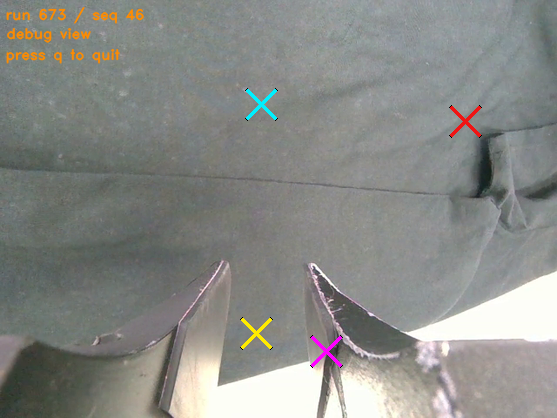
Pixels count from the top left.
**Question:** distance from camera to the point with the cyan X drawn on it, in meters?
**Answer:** 0.200 m

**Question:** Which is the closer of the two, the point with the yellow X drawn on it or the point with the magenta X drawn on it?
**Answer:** The point with the magenta X drawn on it

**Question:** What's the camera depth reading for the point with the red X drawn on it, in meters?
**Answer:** 0.293 m

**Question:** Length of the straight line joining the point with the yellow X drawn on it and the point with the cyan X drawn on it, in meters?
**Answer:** 0.152 m

